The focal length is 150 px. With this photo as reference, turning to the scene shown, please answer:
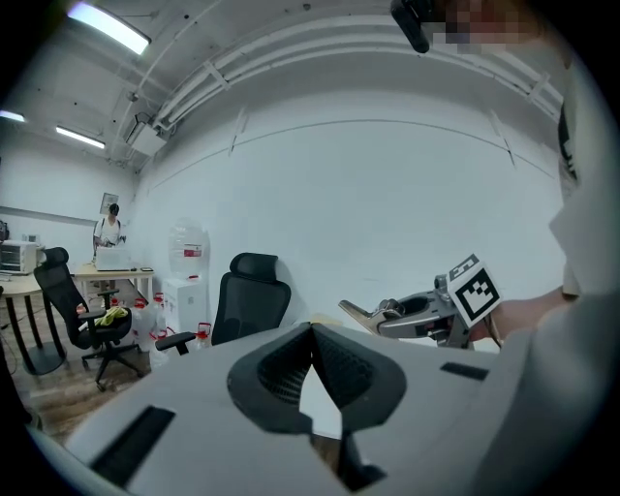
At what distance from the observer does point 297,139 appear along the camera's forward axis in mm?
953

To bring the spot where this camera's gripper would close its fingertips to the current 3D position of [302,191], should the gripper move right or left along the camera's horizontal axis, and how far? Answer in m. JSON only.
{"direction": "left", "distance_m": 0.063}

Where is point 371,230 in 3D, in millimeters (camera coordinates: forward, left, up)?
(785, -339, 109)

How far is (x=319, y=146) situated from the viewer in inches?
35.40

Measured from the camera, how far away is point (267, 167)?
102.0 centimetres

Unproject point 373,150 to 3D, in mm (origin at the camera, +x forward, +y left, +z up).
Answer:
(787, -396, 630)

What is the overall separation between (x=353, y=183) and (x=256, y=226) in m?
0.718

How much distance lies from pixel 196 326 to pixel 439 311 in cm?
158.2

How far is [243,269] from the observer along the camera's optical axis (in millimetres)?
904

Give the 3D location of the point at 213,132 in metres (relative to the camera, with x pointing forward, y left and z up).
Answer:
(1.327, 1.213, 1.462)

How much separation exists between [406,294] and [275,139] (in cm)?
145.3

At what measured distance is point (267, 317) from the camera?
0.786m

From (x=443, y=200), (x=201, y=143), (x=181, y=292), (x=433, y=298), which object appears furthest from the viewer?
(x=201, y=143)

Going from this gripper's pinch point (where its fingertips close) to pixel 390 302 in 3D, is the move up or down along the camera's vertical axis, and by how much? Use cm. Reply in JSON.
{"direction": "down", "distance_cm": 4.9}

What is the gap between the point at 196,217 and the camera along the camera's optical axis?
50.10 inches

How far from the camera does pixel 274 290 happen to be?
32.59 inches

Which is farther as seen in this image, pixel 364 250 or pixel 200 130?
pixel 200 130

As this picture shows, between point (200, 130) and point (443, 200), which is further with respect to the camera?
point (200, 130)

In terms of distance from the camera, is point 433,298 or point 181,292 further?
point 181,292

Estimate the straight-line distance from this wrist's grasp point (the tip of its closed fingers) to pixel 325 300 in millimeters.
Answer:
783

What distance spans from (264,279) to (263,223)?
0.401 meters

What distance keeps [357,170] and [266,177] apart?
0.656 m

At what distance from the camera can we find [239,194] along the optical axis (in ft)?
3.577

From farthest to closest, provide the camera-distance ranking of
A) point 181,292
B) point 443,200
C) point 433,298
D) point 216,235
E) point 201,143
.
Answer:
point 201,143, point 216,235, point 181,292, point 443,200, point 433,298

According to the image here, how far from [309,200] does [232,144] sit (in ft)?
3.625

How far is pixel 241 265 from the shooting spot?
0.910 meters

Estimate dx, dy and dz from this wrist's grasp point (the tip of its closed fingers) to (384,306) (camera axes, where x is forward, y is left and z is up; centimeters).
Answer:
(13.9, -13.0, -5.5)
